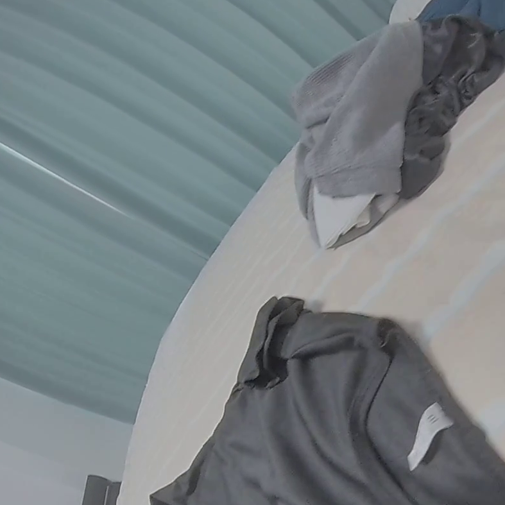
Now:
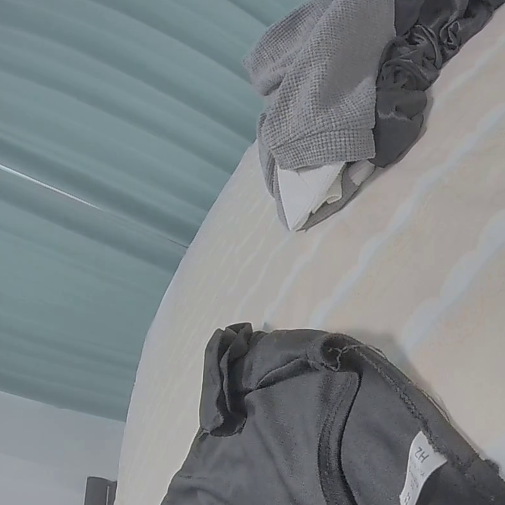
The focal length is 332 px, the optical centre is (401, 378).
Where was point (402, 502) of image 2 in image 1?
[410, 459]
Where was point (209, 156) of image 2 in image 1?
[233, 171]
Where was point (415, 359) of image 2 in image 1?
[426, 351]
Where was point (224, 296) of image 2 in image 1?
[251, 302]
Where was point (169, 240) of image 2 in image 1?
[188, 250]
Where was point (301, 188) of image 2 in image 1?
[335, 213]
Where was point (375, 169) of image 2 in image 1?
[398, 200]
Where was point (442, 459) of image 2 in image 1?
[448, 422]
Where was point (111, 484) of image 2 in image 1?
[112, 483]
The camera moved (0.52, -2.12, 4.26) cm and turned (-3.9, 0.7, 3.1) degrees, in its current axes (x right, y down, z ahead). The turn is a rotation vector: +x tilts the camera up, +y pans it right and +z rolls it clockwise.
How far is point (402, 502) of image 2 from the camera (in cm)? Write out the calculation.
Match in image 1: (410, 459)
Lens distortion: small
With the camera's turn undone = (410, 459) rotated by (3.9, -0.7, -3.1) degrees = (410, 435)
Shift in y = 435 - 502 = -67 px
Pixels from centre = 435 - 378 = 57 px
Depth = (focal length * move down - pixels from centre * move ahead) / shift = (332 * (-2.12) - 57 * 4.26) / (-67) = (-703.84 - 242.82) / (-67) = -946.66 / (-67) = 14.1 cm
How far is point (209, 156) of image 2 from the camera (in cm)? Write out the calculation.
Match in image 1: (233, 171)
Lens distortion: too large to triangulate
Estimated depth: about 110.2 cm
